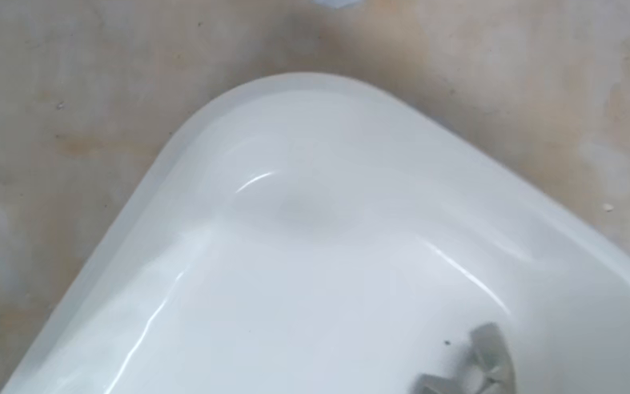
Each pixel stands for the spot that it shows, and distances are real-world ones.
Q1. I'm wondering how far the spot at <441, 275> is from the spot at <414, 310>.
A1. 0.6 inches

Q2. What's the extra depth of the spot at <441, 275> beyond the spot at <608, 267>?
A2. 2.4 inches

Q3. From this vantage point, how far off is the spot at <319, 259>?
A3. 8.3 inches

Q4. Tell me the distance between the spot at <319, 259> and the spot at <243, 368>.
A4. 1.9 inches

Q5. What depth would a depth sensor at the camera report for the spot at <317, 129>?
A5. 6.4 inches

